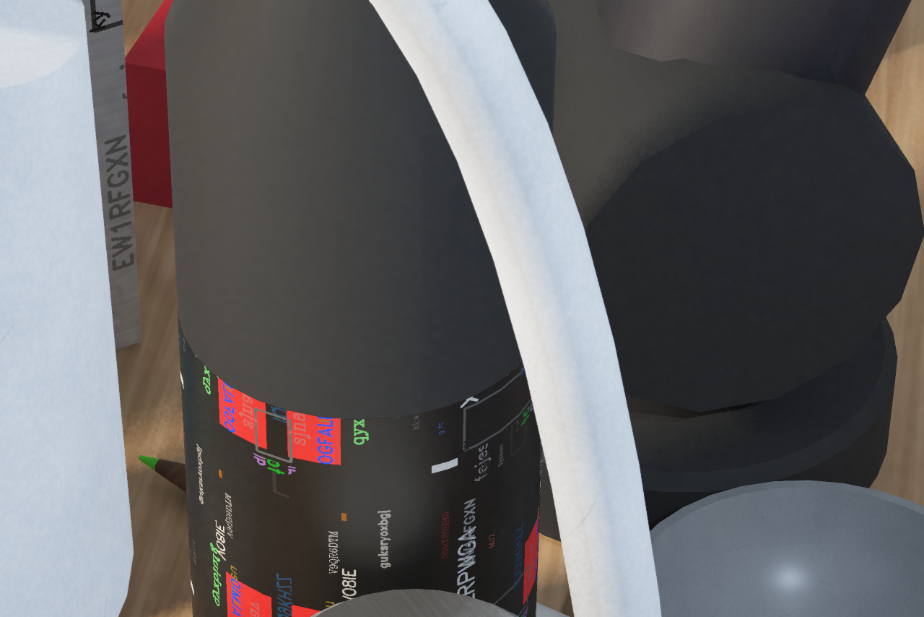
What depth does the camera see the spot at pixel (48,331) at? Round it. I'd estimate 43 cm.
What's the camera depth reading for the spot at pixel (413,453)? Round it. About 77 cm from the camera.
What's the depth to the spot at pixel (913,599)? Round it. Depth: 92 cm.
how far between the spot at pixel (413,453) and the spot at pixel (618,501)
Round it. I'd say 32 cm.
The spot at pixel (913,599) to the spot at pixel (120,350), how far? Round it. Best guess: 26 cm.
